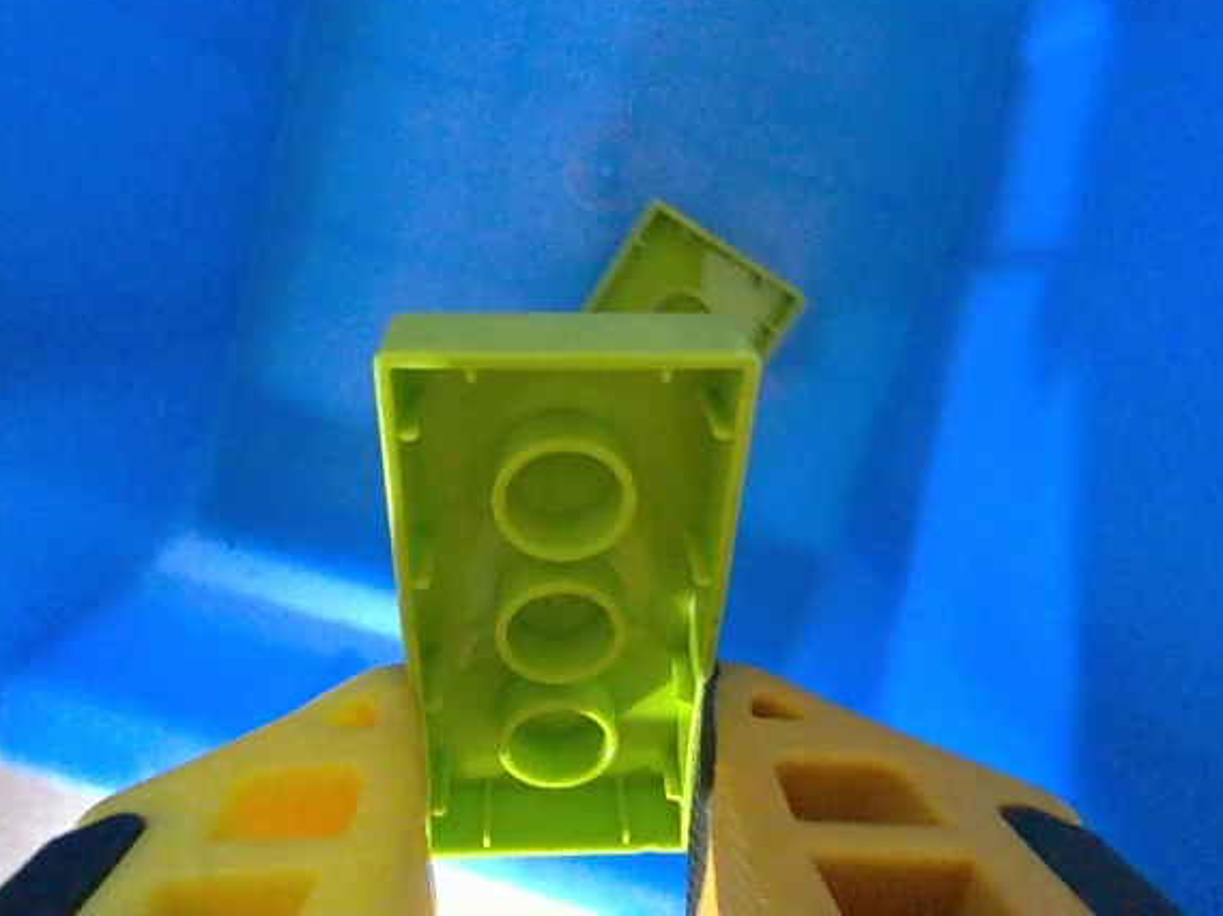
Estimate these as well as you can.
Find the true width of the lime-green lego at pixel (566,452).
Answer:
approx. 1.2in
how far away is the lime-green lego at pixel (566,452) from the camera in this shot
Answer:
approx. 3.1in
